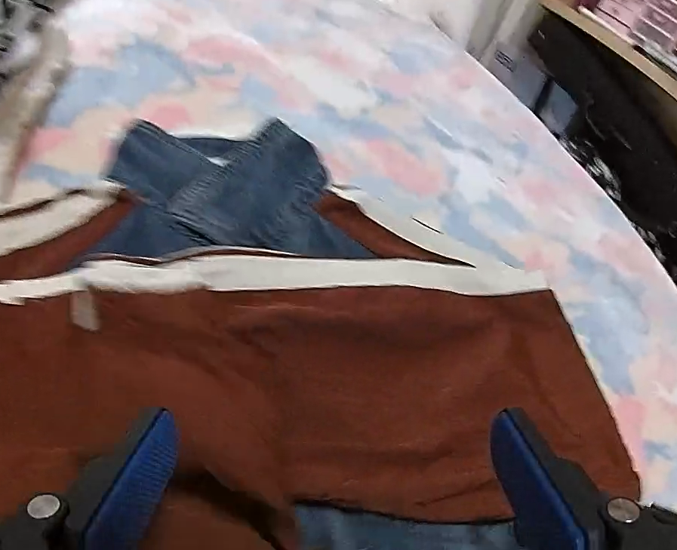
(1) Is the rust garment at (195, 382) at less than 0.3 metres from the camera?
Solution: yes
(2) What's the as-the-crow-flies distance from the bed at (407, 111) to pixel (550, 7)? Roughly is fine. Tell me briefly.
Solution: Between the bed at (407, 111) and pixel (550, 7), the distance is 0.88 metres.
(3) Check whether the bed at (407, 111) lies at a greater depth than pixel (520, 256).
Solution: yes
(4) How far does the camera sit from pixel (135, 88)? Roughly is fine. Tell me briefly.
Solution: Pixel (135, 88) is at a depth of 0.42 metres.
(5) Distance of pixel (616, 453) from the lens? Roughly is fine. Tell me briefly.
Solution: The z-distance from the camera to pixel (616, 453) is 0.29 metres.
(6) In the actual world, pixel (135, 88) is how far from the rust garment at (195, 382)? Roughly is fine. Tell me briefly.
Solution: Between pixel (135, 88) and the rust garment at (195, 382), the distance is 0.36 metres.
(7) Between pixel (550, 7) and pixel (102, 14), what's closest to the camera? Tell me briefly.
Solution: Looking at pixel (550, 7) and pixel (102, 14), the camera sits closer to pixel (102, 14).
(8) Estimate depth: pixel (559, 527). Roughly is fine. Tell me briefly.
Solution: The camera is separated from pixel (559, 527) by 0.07 metres.
